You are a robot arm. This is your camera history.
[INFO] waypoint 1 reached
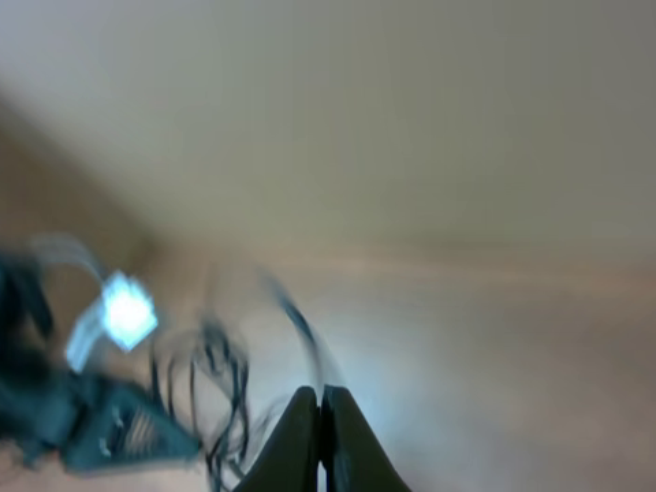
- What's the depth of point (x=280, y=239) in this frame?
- 732 mm
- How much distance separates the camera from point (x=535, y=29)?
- 300 mm
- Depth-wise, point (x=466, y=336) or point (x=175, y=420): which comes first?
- point (x=175, y=420)
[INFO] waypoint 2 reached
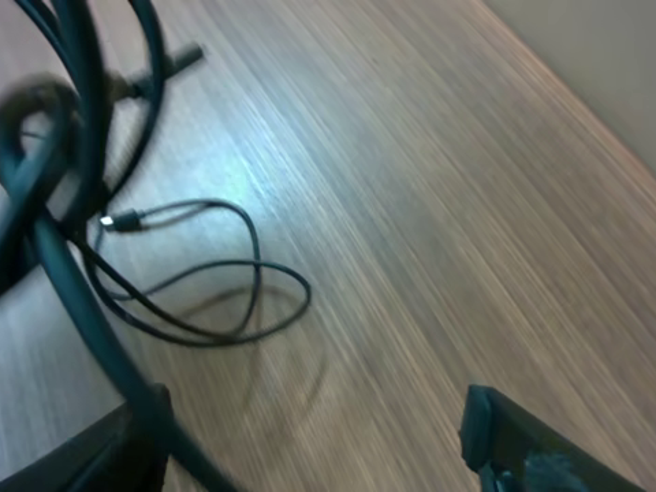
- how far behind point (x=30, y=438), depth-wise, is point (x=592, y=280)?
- 63 mm
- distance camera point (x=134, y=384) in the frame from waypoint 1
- 316 mm
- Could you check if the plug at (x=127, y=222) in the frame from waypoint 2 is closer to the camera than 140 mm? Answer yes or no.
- no
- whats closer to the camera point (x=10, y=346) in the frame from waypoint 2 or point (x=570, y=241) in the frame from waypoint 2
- point (x=10, y=346) in the frame from waypoint 2
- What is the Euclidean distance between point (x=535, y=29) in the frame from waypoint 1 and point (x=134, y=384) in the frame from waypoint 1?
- 373 mm
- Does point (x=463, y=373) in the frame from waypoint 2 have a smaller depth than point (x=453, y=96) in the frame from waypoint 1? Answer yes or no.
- yes
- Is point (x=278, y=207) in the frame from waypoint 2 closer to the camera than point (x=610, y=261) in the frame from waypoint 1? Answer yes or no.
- yes
